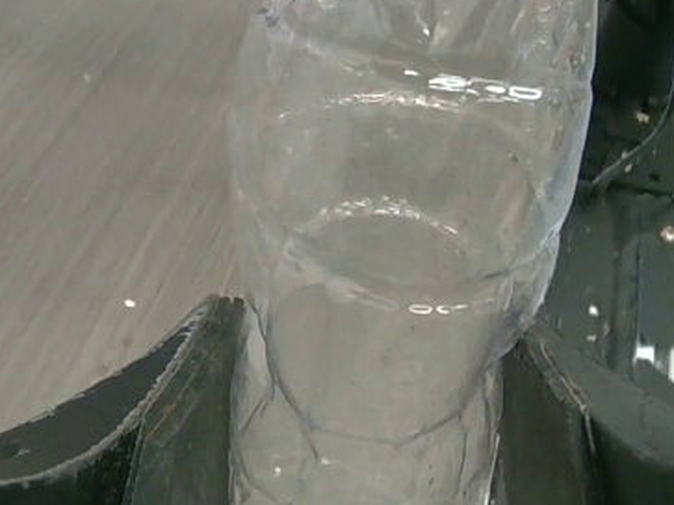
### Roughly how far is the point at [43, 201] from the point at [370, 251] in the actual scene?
32.8 centimeters.

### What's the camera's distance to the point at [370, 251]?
11.6 centimeters.

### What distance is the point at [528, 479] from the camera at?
11.2 centimeters.

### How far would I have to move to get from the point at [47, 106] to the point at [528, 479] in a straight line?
40.6 centimeters.

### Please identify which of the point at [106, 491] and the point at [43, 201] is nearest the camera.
The point at [106, 491].

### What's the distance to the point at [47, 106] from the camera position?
44.2 centimeters.

